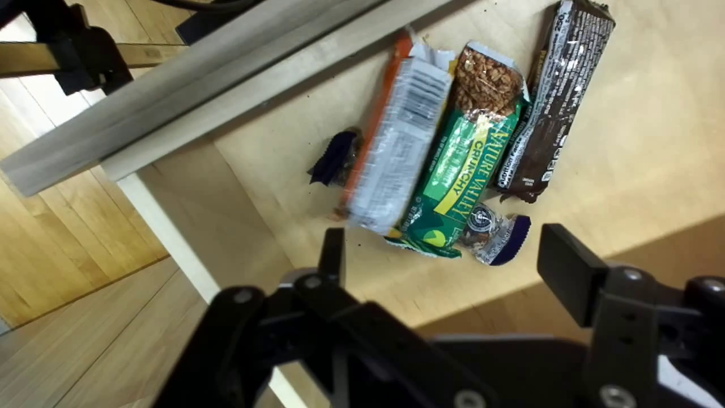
1. distance camera the orange-and-silver wrapped bar located at (x=399, y=141)
Use m. Roughly is fine. Reply in plain English.
0.24 metres from the camera.
2. Need the camera-distance difference: the dark brown bar located at (x=558, y=102) minus the spot at (x=213, y=41). Use m. Roughly is fine. Reply in plain English.
I'd say 0.08 metres.
3. Give the 3D distance separating the opened wooden drawer located at (x=640, y=186) and the dark brown bar located at (x=558, y=102). Use m. Roughly is fine. Reply in plain English.
About 0.10 metres apart.
4. Which is closest to the camera between the opened wooden drawer located at (x=640, y=186) and the green granola bar located at (x=465, y=176)? Reply in plain English.
It looks like the green granola bar is nearer.
5. For my depth test, please say which of the spot at (x=70, y=372) and the spot at (x=70, y=307) is the farther object. Reply in plain English.
Farther: the spot at (x=70, y=307)
